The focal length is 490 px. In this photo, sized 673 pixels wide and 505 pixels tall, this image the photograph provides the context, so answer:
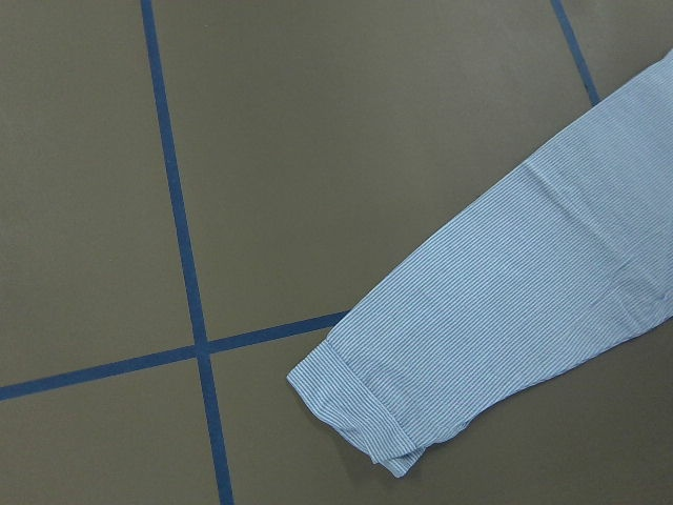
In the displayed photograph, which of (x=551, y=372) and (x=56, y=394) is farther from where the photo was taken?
(x=551, y=372)

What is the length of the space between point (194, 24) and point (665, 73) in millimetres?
458

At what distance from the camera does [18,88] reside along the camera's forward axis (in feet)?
1.407

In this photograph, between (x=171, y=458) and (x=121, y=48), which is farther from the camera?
(x=121, y=48)

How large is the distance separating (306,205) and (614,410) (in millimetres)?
303

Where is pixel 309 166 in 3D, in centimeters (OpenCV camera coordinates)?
(-2.4, -7.8, 42.9)

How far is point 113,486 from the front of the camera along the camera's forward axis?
35.5cm

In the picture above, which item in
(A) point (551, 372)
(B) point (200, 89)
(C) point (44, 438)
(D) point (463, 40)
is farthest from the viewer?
(D) point (463, 40)

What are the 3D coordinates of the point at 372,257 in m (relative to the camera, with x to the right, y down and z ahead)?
(0.030, 0.002, 0.413)

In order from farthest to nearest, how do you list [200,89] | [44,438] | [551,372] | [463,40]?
1. [463,40]
2. [200,89]
3. [551,372]
4. [44,438]

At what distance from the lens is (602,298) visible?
16.36 inches

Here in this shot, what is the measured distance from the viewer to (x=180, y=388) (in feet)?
1.232

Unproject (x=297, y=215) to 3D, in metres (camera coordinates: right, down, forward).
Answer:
(-0.034, -0.034, 0.417)

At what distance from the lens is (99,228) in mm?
402

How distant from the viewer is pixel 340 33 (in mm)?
466

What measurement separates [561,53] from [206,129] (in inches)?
13.75

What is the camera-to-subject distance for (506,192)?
1.426 feet

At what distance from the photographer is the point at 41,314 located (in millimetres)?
382

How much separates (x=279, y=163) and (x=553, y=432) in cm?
31.6

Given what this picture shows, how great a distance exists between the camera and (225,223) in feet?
1.348

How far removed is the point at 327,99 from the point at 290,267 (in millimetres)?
161

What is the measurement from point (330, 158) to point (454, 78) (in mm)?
146

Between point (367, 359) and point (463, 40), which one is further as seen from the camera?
point (463, 40)
